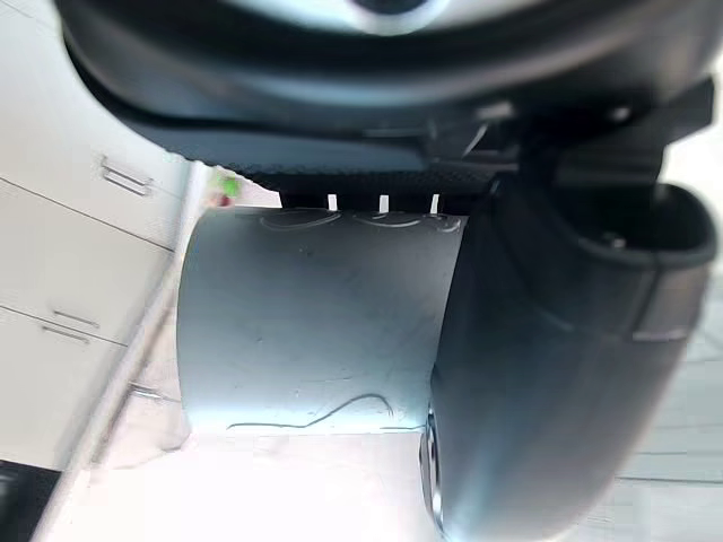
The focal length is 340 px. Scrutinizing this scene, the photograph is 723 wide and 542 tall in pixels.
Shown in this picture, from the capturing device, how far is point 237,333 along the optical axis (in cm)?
7.6

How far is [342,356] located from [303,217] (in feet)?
0.122

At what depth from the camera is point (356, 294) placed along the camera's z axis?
7.7 centimetres

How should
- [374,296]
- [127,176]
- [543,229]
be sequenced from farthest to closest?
[127,176] → [374,296] → [543,229]

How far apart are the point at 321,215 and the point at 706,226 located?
73 mm

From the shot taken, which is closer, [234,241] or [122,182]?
[234,241]

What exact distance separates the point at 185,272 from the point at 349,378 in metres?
0.045

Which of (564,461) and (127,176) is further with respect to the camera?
(127,176)

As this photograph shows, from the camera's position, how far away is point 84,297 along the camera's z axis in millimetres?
1188

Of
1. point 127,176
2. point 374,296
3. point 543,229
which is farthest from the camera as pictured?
point 127,176

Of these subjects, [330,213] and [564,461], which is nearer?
[564,461]

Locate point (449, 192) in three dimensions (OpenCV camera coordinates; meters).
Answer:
(0.018, -0.024, 0.084)

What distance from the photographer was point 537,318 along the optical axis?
0.146 ft

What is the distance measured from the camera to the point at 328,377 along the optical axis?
0.077 metres

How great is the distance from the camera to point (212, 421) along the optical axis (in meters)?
0.080

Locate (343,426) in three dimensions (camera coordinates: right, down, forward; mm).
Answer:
(-8, 33, 81)

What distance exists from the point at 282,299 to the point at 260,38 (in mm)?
50

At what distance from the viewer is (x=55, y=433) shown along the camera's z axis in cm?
103.0

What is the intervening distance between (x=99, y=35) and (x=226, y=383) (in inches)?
2.53

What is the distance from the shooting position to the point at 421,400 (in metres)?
0.077

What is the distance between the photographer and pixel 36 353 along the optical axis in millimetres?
1068

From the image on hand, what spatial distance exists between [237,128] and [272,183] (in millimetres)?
33

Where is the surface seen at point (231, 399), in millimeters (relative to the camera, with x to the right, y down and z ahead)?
(-34, 26, 78)
